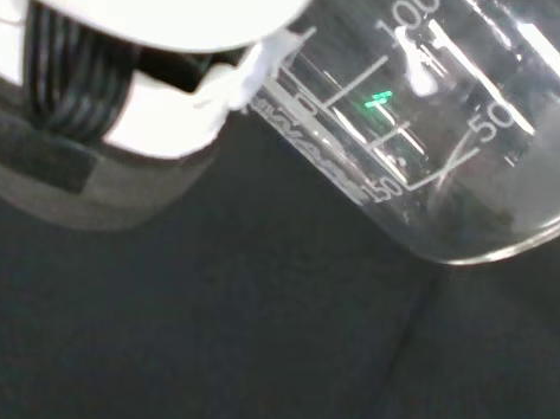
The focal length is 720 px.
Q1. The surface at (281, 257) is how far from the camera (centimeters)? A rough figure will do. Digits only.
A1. 27

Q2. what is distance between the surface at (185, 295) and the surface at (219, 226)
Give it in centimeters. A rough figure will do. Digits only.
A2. 3

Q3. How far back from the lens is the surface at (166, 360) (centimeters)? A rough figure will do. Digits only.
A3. 24

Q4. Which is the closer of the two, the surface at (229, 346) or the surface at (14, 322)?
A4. surface at (14, 322)

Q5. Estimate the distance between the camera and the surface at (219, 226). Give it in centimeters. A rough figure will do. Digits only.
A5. 26

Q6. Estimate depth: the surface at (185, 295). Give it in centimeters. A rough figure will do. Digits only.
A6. 25

